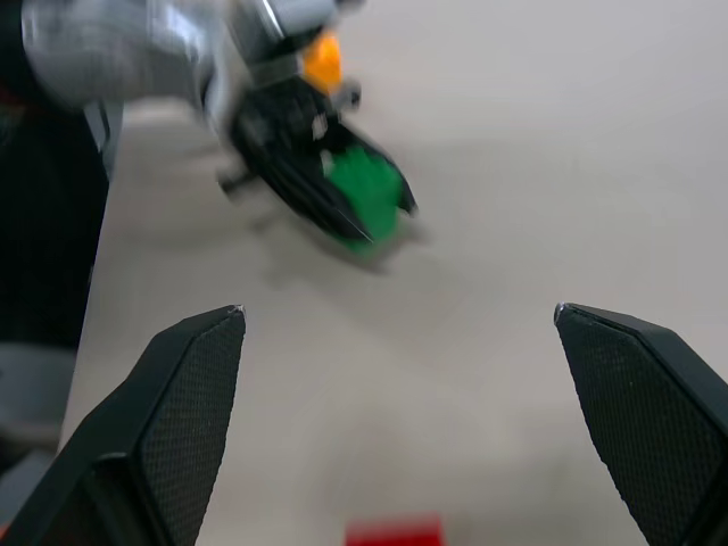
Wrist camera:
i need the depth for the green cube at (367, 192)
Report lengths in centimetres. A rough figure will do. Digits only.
25
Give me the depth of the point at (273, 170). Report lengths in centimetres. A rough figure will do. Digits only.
26
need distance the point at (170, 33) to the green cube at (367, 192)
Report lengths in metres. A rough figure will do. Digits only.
0.15
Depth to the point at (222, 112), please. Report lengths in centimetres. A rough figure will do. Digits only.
26
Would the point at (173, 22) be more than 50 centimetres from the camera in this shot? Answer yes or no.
no
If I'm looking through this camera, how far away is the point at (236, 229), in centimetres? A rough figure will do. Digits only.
29
